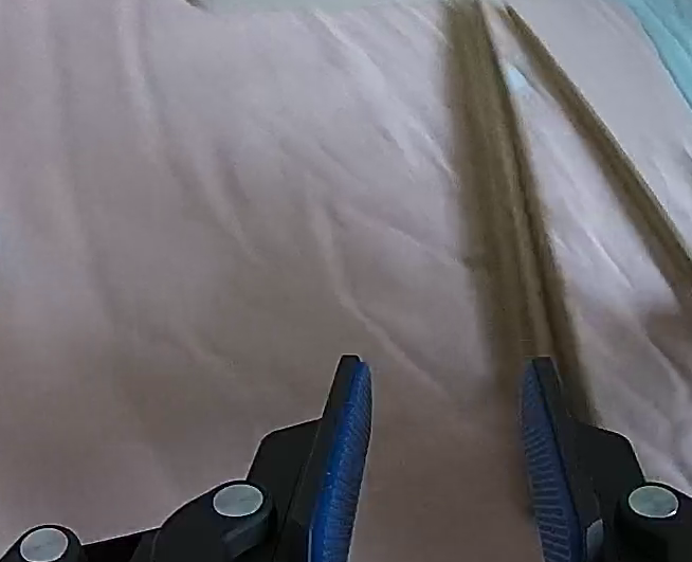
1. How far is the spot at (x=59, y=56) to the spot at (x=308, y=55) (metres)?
0.100 m
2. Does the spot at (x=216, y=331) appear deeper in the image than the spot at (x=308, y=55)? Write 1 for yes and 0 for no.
0
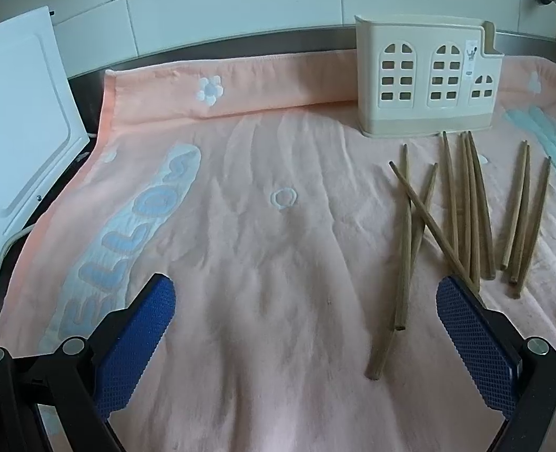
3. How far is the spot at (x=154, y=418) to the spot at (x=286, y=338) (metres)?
0.104 m
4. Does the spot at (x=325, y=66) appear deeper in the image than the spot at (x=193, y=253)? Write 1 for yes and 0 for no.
1
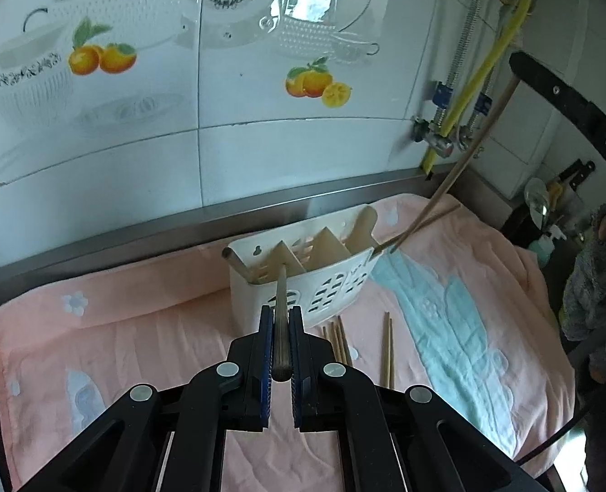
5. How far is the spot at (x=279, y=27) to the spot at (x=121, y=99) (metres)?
0.172 m
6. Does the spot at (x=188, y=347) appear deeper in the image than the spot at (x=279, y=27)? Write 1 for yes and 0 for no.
1
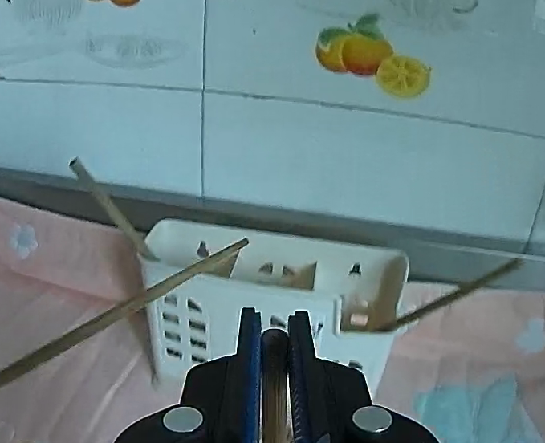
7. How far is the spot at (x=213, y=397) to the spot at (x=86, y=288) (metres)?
0.458 m
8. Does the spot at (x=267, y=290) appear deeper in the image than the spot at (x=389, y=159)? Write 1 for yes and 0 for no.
0
